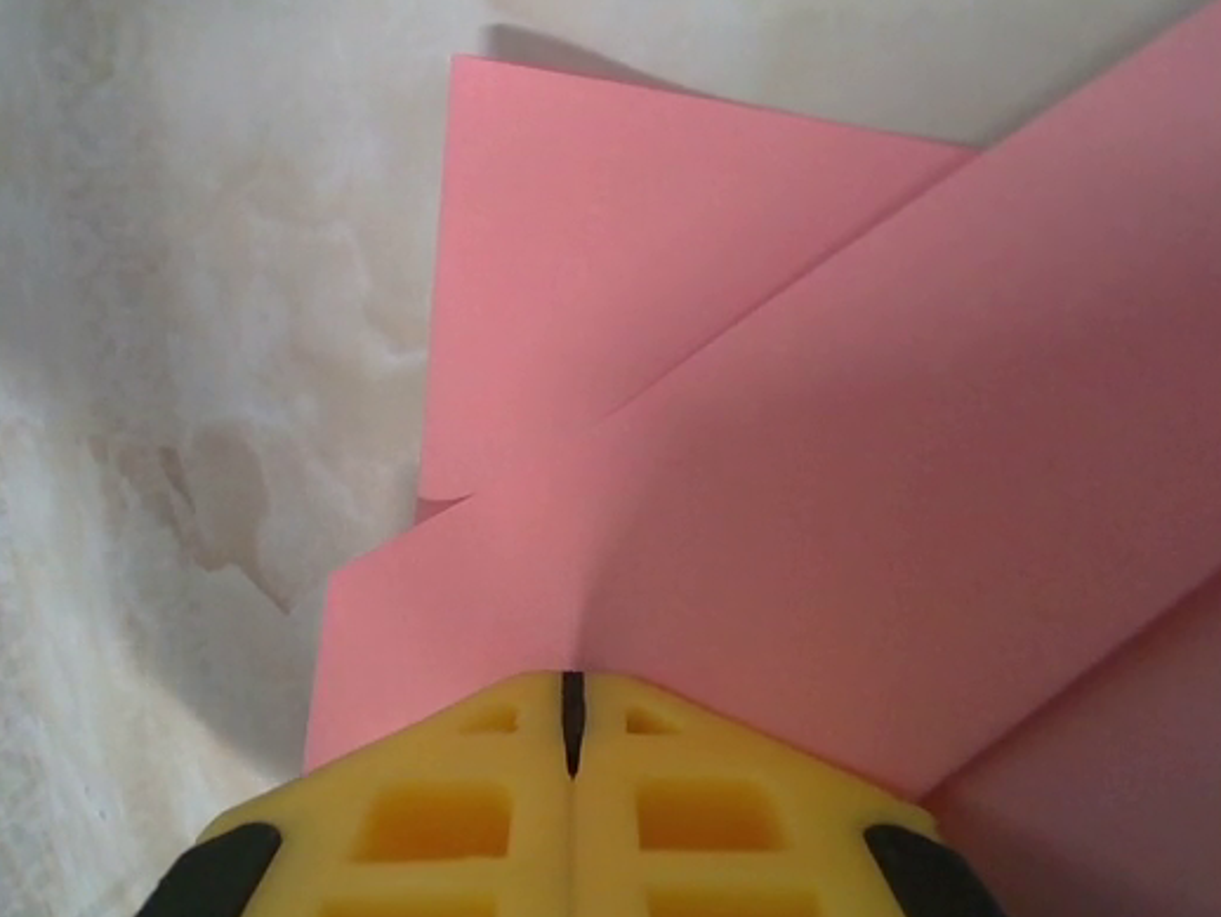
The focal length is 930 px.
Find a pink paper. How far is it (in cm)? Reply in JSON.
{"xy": [906, 503], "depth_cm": 6.6}
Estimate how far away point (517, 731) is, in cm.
7.8
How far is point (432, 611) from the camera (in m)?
0.106
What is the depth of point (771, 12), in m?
0.070
